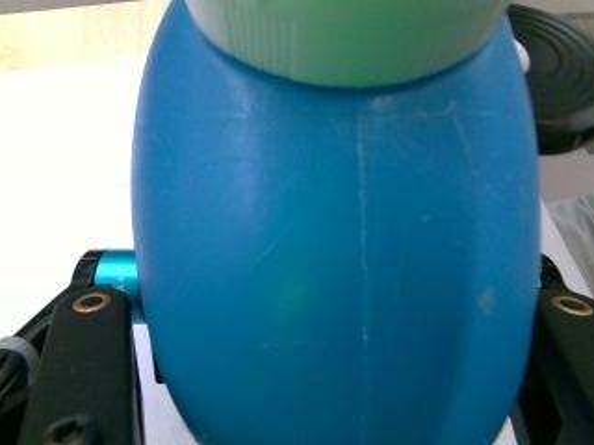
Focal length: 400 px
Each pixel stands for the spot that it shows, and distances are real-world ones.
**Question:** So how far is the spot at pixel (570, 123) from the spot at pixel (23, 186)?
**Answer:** 24 inches

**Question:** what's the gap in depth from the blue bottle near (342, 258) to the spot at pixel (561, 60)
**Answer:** 21 inches

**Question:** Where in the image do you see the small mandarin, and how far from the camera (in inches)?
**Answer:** not in frame

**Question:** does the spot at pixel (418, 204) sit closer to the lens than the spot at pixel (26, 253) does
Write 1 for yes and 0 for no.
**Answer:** 1

